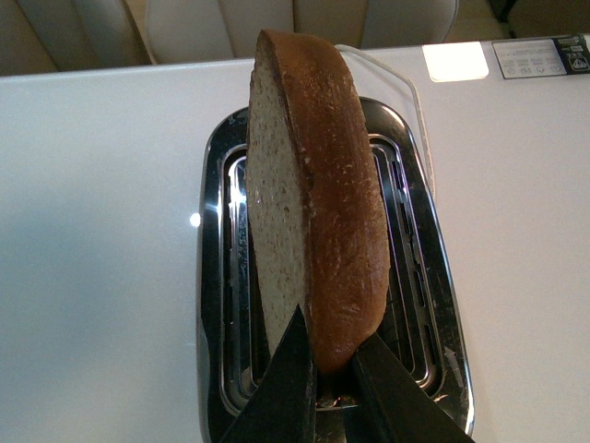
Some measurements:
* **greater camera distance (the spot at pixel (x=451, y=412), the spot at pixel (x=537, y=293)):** The spot at pixel (x=537, y=293).
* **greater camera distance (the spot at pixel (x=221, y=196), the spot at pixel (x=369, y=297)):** The spot at pixel (x=221, y=196).
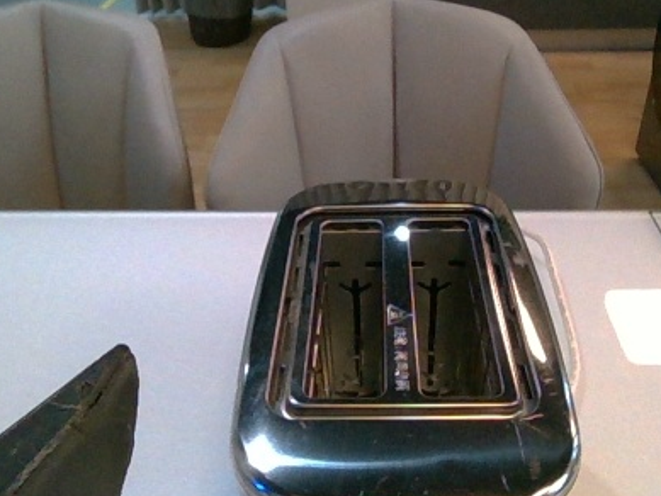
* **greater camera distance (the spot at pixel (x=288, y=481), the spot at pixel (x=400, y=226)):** The spot at pixel (x=400, y=226).
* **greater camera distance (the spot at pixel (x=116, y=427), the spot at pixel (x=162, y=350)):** The spot at pixel (x=162, y=350).
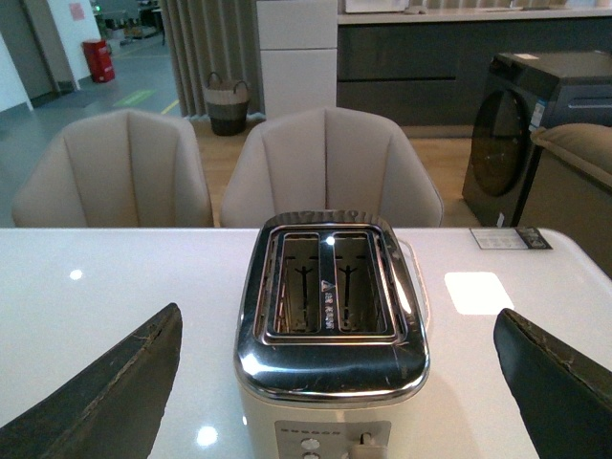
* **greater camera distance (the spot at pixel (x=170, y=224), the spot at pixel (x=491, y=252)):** The spot at pixel (x=170, y=224).
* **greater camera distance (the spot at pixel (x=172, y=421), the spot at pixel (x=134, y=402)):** The spot at pixel (x=172, y=421).
